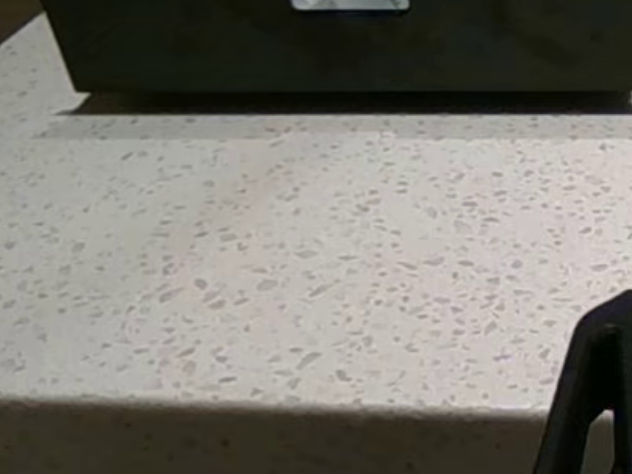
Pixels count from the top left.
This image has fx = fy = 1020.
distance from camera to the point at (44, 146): 40 cm
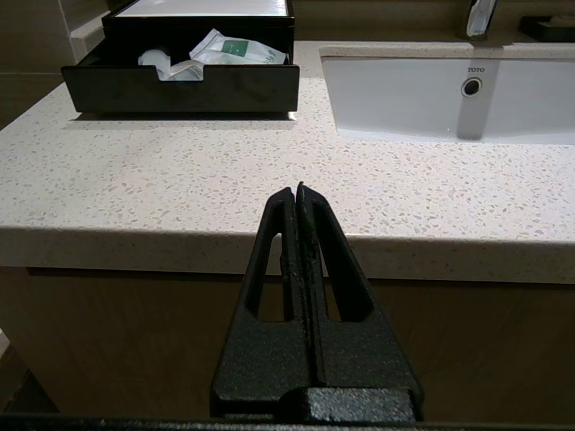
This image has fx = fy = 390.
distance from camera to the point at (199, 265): 26 cm
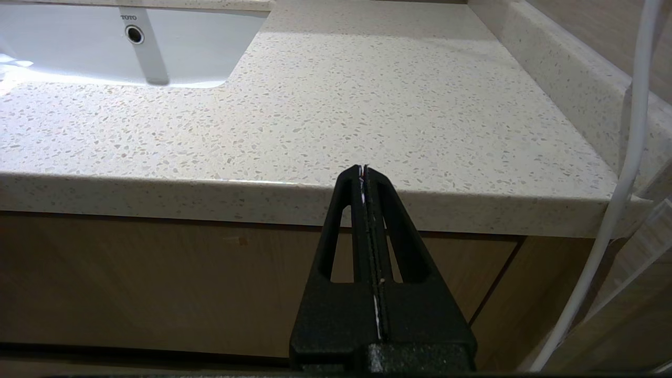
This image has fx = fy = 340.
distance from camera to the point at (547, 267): 30 cm
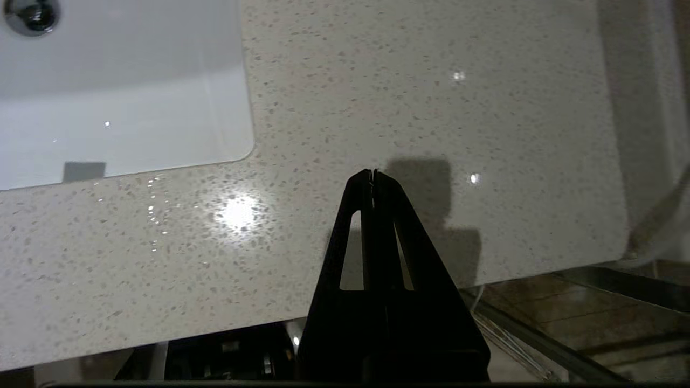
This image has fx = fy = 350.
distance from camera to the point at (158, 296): 26 cm
